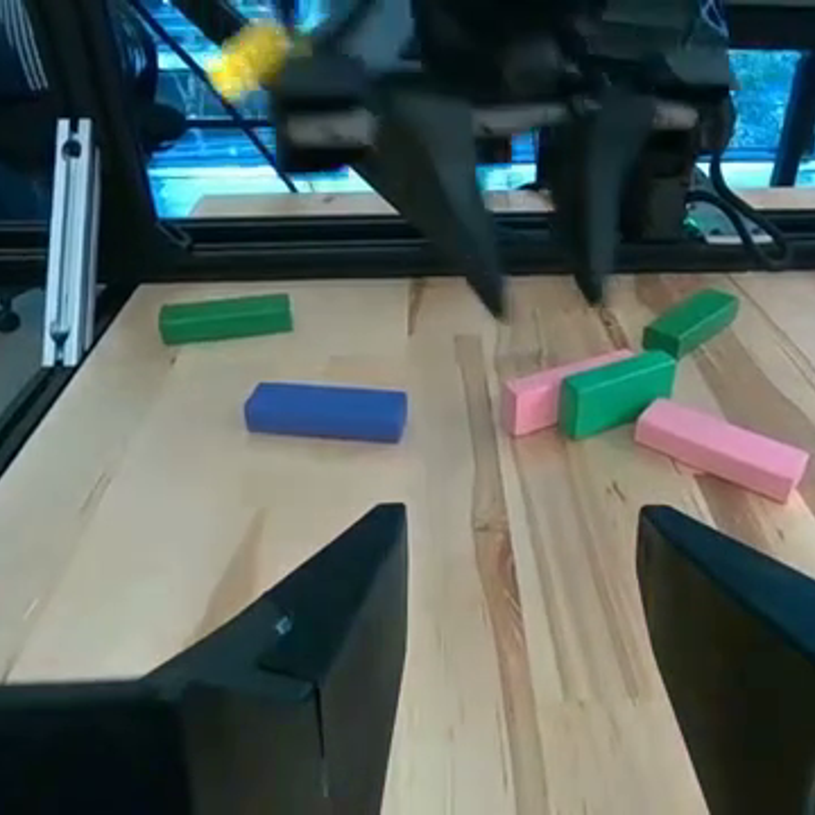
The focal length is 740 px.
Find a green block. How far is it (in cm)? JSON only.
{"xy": [610, 392], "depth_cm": 35.3}
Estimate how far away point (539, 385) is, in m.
0.355
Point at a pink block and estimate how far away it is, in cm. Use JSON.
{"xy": [711, 444], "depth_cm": 33.4}
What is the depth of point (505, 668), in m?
0.250
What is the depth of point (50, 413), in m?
0.372
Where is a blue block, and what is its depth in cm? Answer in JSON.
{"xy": [358, 415], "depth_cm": 35.0}
